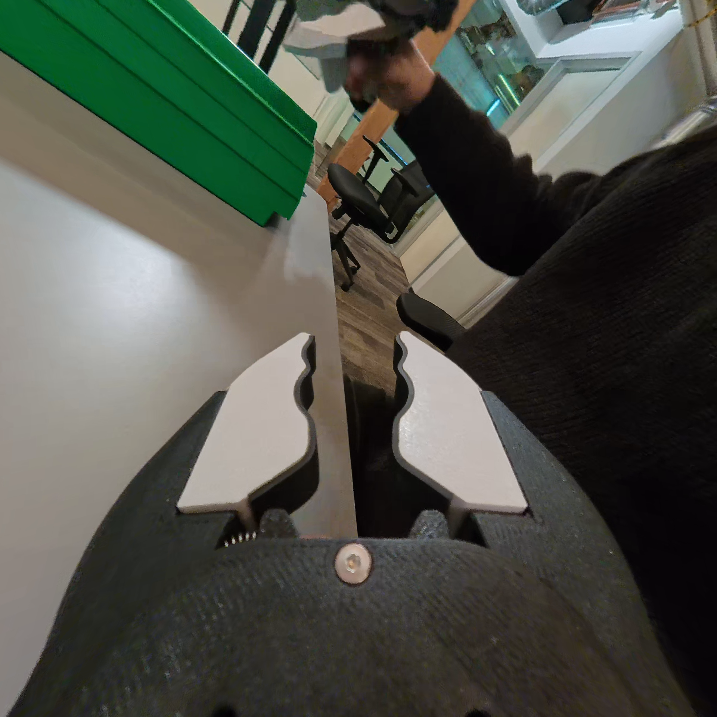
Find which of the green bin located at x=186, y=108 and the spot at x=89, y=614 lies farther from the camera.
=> green bin located at x=186, y=108
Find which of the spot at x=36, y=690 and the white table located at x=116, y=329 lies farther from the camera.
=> white table located at x=116, y=329
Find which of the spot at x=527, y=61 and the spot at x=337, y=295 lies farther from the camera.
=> spot at x=527, y=61
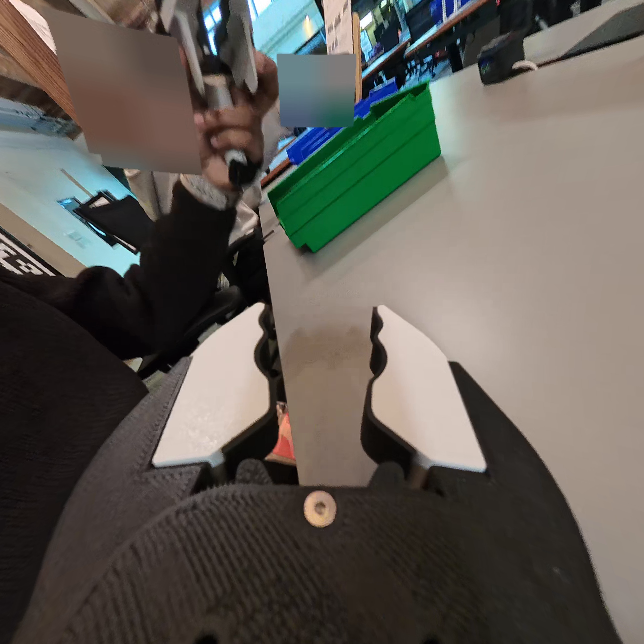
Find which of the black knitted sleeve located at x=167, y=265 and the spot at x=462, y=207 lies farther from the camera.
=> black knitted sleeve located at x=167, y=265
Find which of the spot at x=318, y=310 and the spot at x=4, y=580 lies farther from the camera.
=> spot at x=318, y=310
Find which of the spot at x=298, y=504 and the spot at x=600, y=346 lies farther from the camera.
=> spot at x=600, y=346
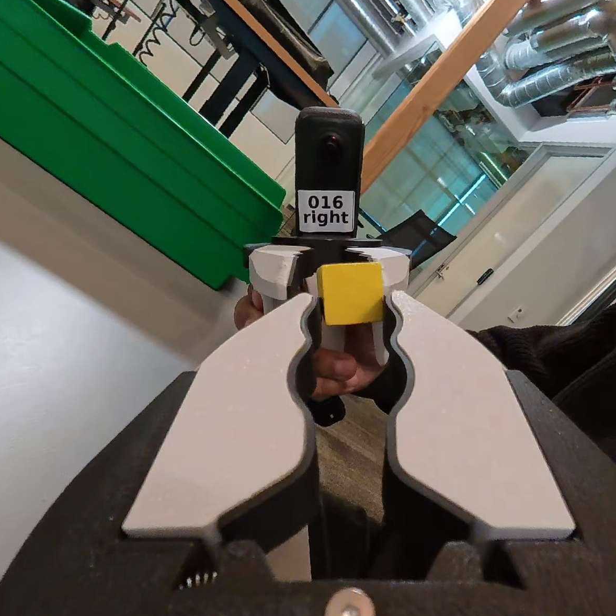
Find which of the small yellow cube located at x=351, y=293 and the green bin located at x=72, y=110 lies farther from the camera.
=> green bin
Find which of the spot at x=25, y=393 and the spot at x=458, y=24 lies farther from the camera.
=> spot at x=458, y=24
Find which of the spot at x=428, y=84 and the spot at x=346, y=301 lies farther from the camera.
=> spot at x=428, y=84
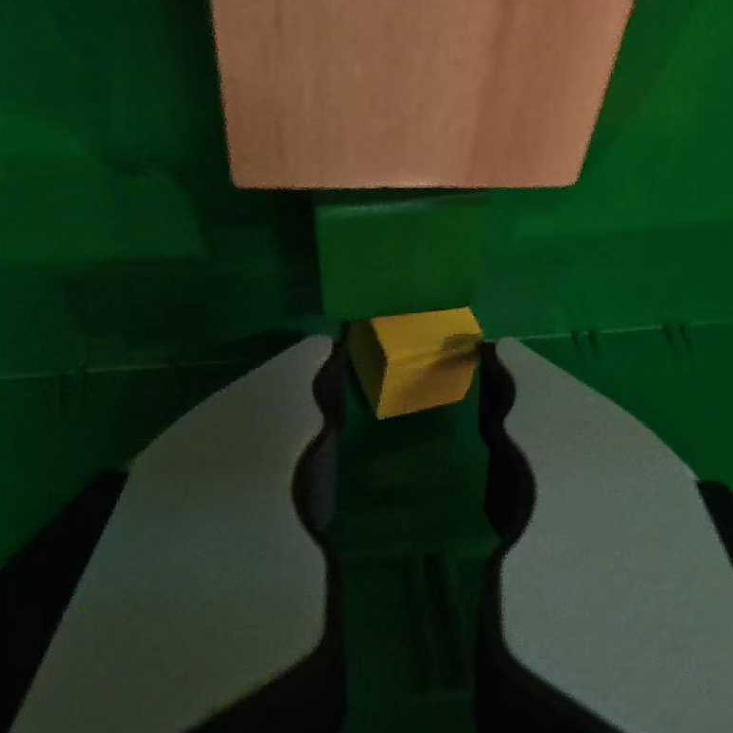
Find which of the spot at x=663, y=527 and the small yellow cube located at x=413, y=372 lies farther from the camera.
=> small yellow cube located at x=413, y=372
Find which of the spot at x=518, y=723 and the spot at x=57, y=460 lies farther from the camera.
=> spot at x=57, y=460
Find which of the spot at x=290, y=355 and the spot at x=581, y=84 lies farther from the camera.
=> spot at x=290, y=355
